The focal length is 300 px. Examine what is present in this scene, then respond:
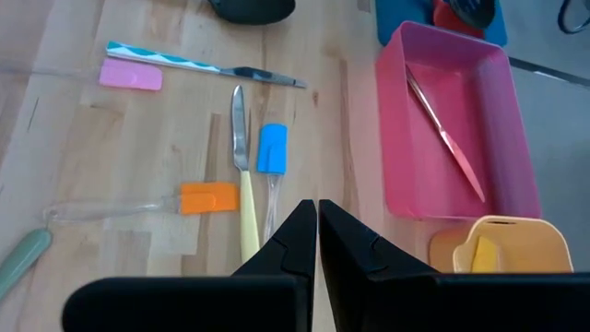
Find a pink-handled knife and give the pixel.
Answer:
(463, 160)

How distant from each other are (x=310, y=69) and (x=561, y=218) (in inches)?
78.90

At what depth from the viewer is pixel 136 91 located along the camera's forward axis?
32.2 centimetres

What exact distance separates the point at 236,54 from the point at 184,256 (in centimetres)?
24.2

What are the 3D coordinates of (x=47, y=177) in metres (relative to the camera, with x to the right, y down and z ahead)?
(-0.229, 0.012, 0.276)

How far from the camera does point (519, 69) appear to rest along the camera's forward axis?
191.2 centimetres

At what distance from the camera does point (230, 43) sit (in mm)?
372

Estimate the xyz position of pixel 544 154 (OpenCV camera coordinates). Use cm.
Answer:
(149.5, -5.7, 176.6)

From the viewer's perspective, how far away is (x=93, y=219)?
0.278 meters

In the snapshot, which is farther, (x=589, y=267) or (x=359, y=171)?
(x=589, y=267)

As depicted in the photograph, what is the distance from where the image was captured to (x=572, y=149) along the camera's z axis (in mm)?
1856

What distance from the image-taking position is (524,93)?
186.0cm

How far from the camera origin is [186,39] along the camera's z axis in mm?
356

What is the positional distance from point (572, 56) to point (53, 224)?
3.011 meters

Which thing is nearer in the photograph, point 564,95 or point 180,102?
point 180,102

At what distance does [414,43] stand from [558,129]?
208.7 cm

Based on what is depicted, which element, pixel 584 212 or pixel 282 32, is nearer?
pixel 282 32

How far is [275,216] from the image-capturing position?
0.332 meters

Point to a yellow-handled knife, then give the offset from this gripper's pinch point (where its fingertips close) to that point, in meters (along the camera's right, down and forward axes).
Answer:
(243, 199), offset (-0.064, 0.019, 0.211)
